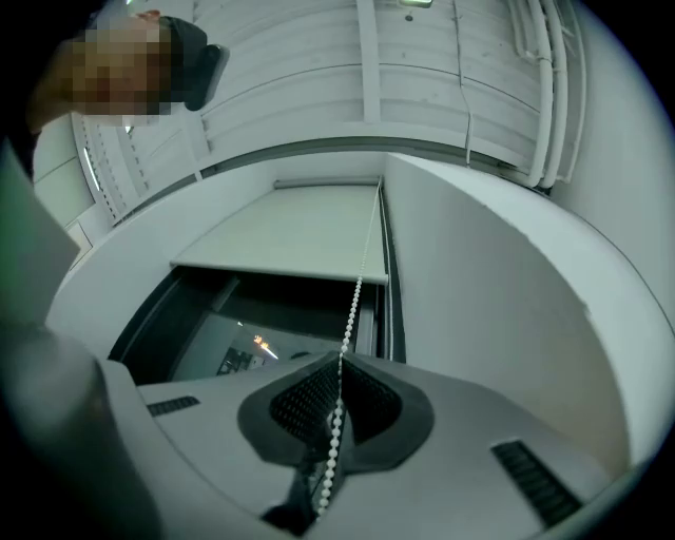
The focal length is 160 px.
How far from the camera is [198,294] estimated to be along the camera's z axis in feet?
1.338

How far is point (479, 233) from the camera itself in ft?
0.290

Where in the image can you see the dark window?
(254,310)

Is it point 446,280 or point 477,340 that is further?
point 446,280

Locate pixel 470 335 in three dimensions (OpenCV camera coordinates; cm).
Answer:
(9.5, 4.7, 9.1)

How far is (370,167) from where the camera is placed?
0.919 metres

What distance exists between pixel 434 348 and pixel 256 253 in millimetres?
468

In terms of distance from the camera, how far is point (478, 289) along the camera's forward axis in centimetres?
8.9

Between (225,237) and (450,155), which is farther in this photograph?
(450,155)

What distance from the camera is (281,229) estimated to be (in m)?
0.541

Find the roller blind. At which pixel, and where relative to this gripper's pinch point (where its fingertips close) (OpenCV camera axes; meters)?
[285, 237], offset (-0.165, -0.157, 0.386)

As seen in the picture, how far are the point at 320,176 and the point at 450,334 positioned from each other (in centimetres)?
115.5

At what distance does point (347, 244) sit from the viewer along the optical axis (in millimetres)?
449

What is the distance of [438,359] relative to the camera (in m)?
0.132

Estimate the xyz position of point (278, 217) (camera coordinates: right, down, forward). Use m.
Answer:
(-0.249, -0.218, 0.623)

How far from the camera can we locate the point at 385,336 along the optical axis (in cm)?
25.4

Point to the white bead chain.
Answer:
(355, 294)

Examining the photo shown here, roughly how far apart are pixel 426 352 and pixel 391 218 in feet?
1.577

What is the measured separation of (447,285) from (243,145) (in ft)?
5.281

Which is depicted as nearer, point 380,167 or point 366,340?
point 366,340
